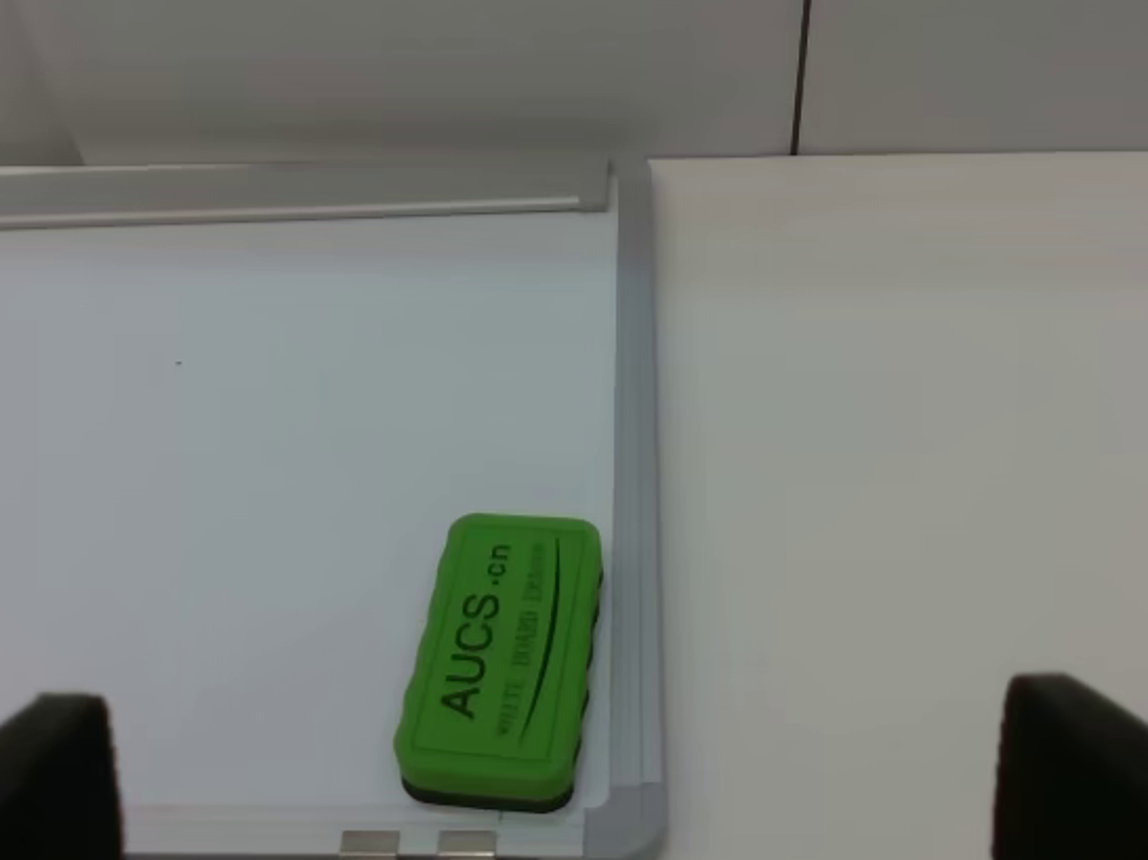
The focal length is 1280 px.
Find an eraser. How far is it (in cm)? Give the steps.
Pixel: (497, 667)
Endpoints: (419, 646), (589, 676)
Apparent size = sqrt((589 - 419)**2 + (676 - 646)**2) = 173 px
Physical size ~ 5.8 cm
Distance from the camera = focal length * physical size / apparent size = 1280 * 5.8 / 173 = 42.9 cm
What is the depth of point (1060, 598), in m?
0.45
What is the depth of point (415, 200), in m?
0.63
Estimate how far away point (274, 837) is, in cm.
41.3
